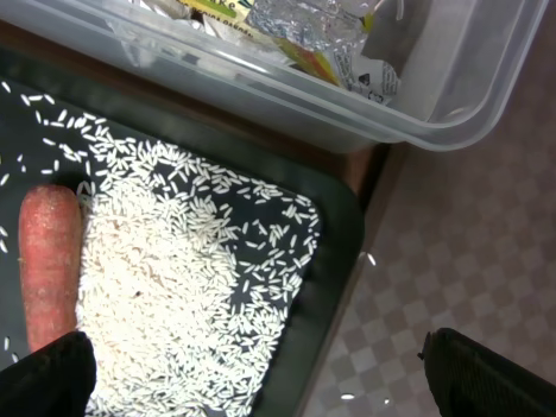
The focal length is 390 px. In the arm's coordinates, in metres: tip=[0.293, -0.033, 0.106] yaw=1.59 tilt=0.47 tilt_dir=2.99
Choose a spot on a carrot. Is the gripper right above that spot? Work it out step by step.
Carrot: at (49, 213)
Spot straight below the gripper: (236, 279)
Gap right in the image ≈ -0.087 m
Gap up in the image ≈ 0.034 m
Image right, in the arm's axes = (cos(yaw), sin(yaw)) = (cos(1.59), sin(1.59)) = (-0.019, 1.000)
Image up, in the arm's axes = (-sin(yaw), cos(yaw)) = (-1.000, -0.019)
Move = gap right × image right + gap up × image up = -0.087 × (-0.019, 1.000) + 0.034 × (-1.000, -0.019) = (-0.032, -0.088) m
Target = tip + move = (0.293, -0.033) + (-0.032, -0.088) = (0.261, -0.121) m
Length of the move = √((-0.032)² + (-0.088)²) = 0.094 m
Lined up (within 0.02 m)? 0.094 ≥ 0.02, so no
